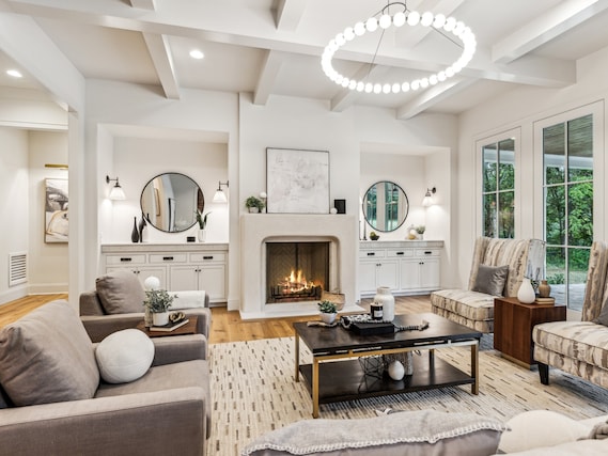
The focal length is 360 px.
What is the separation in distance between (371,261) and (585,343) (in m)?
3.53

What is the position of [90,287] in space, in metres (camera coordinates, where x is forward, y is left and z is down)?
(4.62, 2.75, 0.77)

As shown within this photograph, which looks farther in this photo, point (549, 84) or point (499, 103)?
point (499, 103)

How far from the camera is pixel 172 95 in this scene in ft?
15.4

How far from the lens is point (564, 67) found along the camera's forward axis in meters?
4.00

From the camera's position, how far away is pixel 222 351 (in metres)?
3.37

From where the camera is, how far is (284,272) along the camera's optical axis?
5.24 m

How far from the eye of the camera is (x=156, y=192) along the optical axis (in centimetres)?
551

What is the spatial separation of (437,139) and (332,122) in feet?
6.21

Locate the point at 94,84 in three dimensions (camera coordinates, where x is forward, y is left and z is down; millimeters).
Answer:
(4607, 2693, -1842)

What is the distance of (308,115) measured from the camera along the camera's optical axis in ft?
17.1

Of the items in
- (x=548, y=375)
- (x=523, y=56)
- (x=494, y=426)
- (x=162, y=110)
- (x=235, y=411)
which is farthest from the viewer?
(x=162, y=110)

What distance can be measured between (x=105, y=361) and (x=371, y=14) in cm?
325

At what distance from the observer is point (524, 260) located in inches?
147

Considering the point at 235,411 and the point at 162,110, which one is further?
the point at 162,110

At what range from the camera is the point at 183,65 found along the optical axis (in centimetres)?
418

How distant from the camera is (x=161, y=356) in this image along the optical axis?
6.62 ft

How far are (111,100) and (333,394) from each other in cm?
452

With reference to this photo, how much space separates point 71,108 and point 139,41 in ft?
4.21

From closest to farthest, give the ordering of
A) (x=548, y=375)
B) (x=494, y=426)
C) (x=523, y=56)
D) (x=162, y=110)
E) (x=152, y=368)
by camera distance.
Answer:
1. (x=494, y=426)
2. (x=152, y=368)
3. (x=548, y=375)
4. (x=523, y=56)
5. (x=162, y=110)

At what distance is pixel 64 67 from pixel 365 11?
330cm

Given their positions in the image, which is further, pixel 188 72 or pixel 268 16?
pixel 188 72

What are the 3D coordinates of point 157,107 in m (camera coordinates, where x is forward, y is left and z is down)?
(4.81, 1.97, -1.63)
